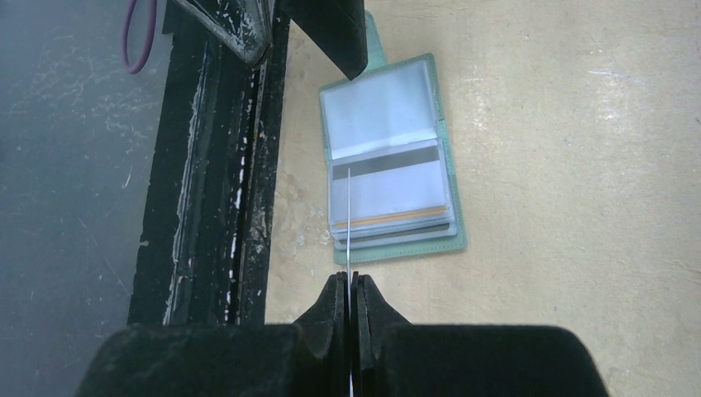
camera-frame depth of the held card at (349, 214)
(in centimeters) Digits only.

27.8

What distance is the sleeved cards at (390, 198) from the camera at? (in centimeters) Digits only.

27.1

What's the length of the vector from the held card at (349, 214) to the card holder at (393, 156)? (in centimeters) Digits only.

5.7

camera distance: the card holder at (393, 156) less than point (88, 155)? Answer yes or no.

yes

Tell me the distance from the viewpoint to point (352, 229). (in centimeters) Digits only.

27.5

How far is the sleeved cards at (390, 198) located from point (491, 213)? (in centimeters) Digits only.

7.5

